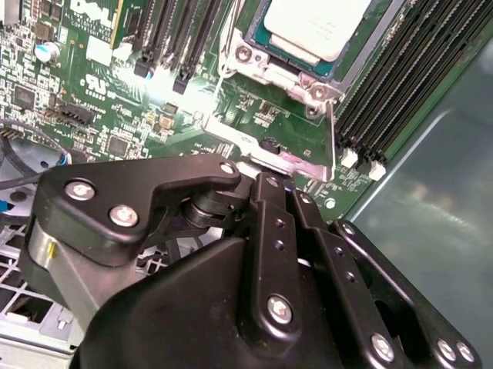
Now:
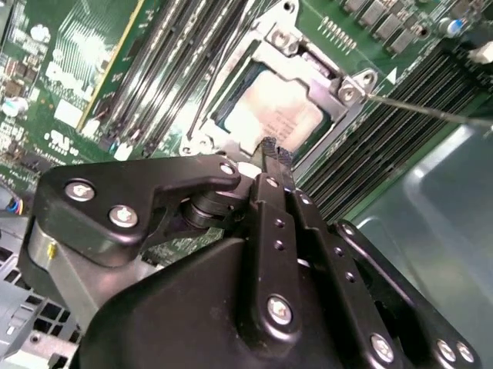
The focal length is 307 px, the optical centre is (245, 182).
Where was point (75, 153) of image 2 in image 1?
[113, 96]
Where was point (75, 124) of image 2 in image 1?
[108, 62]
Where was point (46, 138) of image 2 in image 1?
[82, 85]
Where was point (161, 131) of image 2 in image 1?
[196, 51]
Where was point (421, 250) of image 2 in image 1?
out of view
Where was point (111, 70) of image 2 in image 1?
out of view
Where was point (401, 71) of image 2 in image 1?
out of view
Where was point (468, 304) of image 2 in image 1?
out of view
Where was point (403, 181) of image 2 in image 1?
[480, 59]
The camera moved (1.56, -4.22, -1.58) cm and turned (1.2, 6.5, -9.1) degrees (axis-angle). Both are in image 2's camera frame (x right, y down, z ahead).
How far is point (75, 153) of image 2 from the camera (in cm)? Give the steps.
Match in image 1: (113, 96)
Lens distortion: small
Without the rotation = (113, 96) rotated by (-1.2, -6.5, 9.1) degrees = (87, 75)
Shift in y = 75 - 153 = -78 px
Pixels from centre = 75 - 182 = -107 px
Depth = (focal length × move down - pixels from centre × move ahead) / shift = (307 × (-4.22) - (-107) × (-1.58)) / (-78) = (-1295.54 - 169.06) / (-78) = -1464.6 / (-78) = 18.8 cm
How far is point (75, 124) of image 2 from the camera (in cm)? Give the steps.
Match in image 1: (108, 62)
Lens distortion: small
Without the rotation = (108, 62) rotated by (-1.2, -6.5, 9.1) degrees = (87, 39)
Shift in y = 39 - 124 = -85 px
Pixels from centre = 39 - 182 = -143 px
Depth = (focal length × move down - pixels from centre × move ahead) / shift = (307 × (-4.22) - (-143) × (-1.58)) / (-85) = (-1295.54 - 225.94) / (-85) = -1521.48 / (-85) = 17.9 cm
